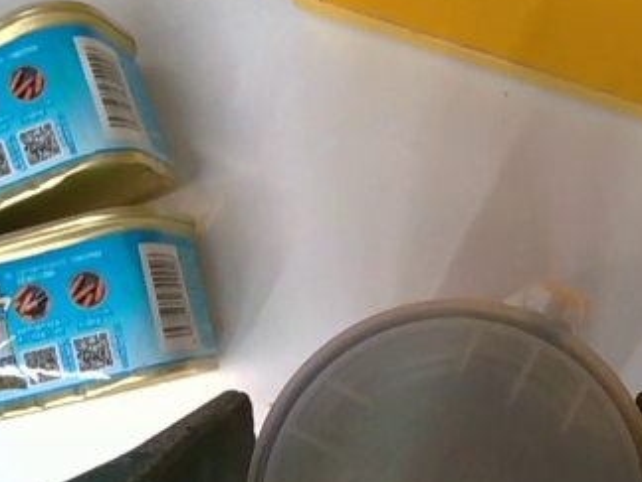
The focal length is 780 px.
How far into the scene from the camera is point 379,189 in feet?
0.890

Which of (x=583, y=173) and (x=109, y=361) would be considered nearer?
(x=109, y=361)

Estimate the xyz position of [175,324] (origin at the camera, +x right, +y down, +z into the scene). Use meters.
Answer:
(-0.042, 0.025, 0.239)

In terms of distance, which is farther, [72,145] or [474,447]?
[72,145]

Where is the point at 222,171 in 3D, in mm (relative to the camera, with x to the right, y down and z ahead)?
(-33, -24, 285)

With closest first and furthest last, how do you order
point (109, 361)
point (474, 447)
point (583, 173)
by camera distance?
point (474, 447)
point (109, 361)
point (583, 173)

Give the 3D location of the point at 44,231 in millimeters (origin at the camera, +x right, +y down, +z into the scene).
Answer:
(-77, -2, 236)

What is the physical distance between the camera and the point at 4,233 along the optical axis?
0.839 feet

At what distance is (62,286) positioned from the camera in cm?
23.5

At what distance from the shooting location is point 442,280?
0.262 metres

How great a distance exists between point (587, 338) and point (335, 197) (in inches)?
3.90

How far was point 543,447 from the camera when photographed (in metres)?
0.104

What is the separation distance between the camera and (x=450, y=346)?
108 mm

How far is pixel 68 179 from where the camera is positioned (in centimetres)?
24.3

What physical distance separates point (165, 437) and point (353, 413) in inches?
1.20

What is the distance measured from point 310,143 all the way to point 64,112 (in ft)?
0.258

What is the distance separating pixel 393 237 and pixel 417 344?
160mm

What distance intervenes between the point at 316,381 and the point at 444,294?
0.505 feet

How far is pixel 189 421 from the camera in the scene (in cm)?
12.8

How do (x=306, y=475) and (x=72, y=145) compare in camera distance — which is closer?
(x=306, y=475)

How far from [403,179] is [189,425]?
162 mm

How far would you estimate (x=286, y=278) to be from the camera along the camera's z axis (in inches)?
10.80

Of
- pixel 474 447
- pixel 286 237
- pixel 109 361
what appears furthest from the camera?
pixel 286 237
